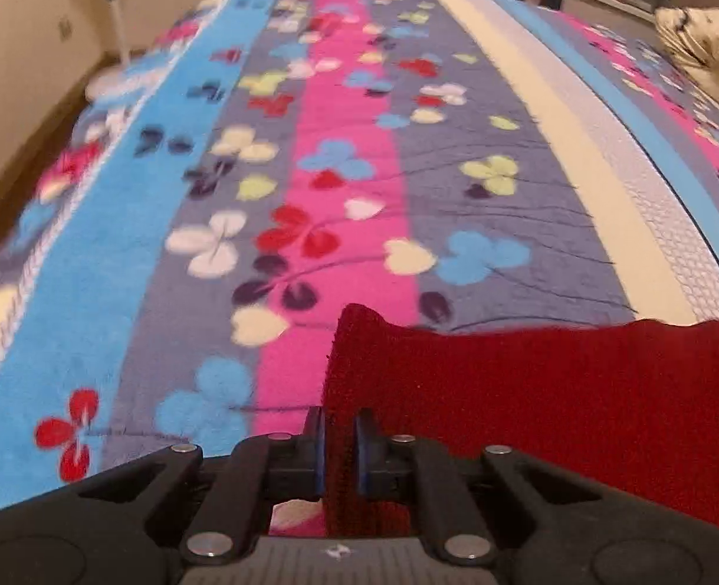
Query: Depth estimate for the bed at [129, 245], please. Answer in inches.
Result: Approx. 13.4 inches.
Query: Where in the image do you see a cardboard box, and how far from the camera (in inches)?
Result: I don't see a cardboard box.
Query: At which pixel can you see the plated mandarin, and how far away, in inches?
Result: I don't see a plated mandarin.
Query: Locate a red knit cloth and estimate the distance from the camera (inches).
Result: [589, 388], 10.2 inches
